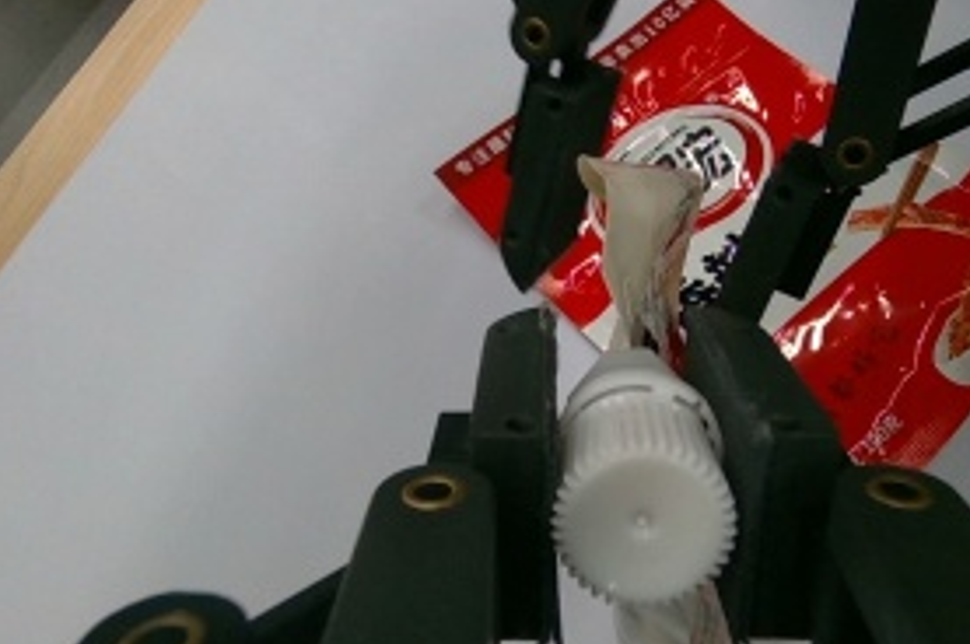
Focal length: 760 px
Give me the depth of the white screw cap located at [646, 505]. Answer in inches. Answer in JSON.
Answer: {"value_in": 3.1}
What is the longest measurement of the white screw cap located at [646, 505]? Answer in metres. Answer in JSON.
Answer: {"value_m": 0.030}
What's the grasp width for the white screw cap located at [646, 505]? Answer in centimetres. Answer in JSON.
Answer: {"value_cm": 1.6}
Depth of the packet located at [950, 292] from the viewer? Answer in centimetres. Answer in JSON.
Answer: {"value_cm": 26.4}
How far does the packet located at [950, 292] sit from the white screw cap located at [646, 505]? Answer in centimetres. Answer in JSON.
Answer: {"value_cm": 23.0}
